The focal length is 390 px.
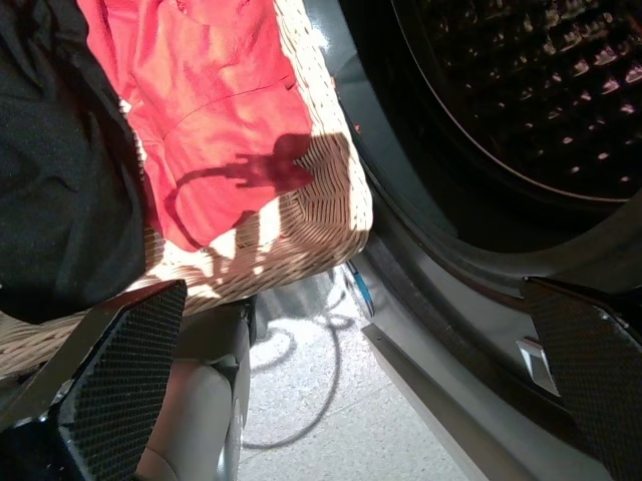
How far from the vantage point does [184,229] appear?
281 mm

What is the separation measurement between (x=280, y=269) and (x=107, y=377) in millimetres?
187

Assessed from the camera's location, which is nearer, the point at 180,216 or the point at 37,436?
the point at 37,436

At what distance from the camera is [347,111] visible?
30.1 centimetres

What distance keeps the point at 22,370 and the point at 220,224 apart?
14.1cm

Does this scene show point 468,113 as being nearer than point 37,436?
No

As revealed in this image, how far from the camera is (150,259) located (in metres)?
0.279

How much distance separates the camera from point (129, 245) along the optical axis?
25.1cm

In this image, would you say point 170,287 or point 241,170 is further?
point 241,170

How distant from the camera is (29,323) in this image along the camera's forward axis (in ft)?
0.752

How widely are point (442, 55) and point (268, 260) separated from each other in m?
0.190

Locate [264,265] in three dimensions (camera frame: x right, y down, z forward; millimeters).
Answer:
(-36, 17, 263)

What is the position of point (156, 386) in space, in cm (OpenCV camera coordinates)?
(-3.7, 3.3, 8.8)

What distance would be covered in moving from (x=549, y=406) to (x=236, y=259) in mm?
203

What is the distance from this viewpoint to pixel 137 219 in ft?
0.837

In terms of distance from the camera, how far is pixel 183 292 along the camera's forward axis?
0.338ft

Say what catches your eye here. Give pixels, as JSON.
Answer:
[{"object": "dark drum", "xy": [522, 90]}, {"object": "coral garment", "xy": [211, 111]}]

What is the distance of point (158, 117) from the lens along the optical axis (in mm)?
254
